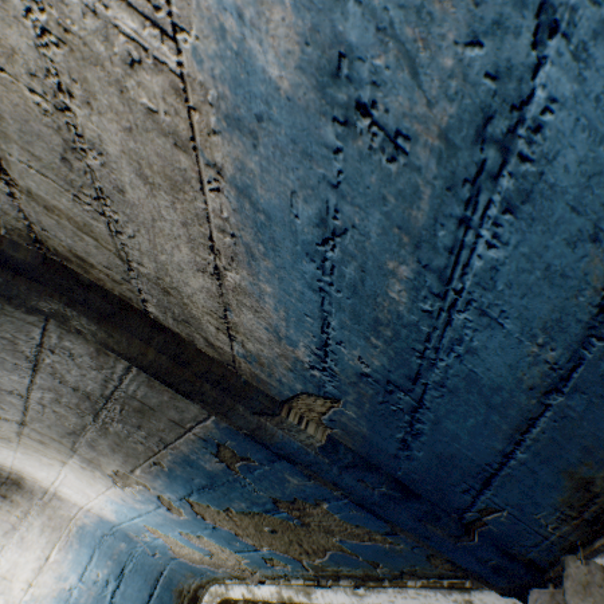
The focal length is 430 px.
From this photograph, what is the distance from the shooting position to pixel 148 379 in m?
1.53

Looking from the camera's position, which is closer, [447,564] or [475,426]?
[475,426]

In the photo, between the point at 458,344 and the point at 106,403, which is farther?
the point at 106,403

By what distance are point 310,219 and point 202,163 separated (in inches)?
9.6

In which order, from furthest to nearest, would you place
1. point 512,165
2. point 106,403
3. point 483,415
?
1. point 106,403
2. point 483,415
3. point 512,165

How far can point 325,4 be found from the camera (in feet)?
2.10

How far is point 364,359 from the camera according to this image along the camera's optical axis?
1.12 metres

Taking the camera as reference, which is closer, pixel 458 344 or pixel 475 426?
pixel 458 344

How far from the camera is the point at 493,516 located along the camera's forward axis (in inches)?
58.2

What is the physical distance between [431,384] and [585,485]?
539 mm

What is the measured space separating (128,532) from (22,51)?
12.8ft

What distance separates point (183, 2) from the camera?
0.68 metres

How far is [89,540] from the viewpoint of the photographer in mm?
3588

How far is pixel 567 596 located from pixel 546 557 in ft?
0.48

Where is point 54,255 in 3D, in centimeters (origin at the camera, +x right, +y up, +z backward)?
(-71, 13, -117)

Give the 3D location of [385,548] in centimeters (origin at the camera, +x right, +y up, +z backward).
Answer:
(38, -115, -197)

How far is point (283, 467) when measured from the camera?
1.70 metres

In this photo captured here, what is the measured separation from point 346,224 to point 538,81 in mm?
358

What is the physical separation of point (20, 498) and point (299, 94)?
421 centimetres

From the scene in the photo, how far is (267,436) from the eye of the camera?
1.43 m

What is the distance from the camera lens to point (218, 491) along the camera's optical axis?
2.14 metres

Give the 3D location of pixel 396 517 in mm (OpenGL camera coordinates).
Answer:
(342, -797, -1568)

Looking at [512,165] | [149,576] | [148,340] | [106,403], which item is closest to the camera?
[512,165]
